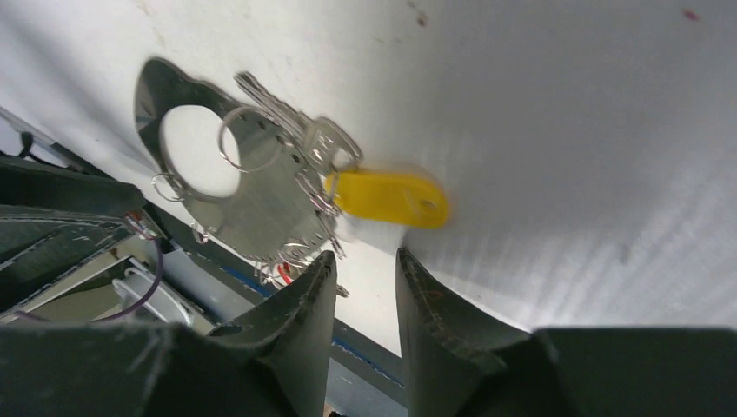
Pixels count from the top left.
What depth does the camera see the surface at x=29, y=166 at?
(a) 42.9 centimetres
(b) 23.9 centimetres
(b) 23.9 centimetres
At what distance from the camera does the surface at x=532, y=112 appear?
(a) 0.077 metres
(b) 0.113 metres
(a) 0.077 metres
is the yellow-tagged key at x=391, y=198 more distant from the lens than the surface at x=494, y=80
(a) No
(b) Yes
(b) Yes
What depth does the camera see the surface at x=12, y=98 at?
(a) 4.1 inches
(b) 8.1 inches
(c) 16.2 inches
(c) 16.2 inches
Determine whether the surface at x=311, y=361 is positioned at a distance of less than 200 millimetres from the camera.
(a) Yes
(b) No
(a) Yes
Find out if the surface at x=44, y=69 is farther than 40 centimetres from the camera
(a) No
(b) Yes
(a) No
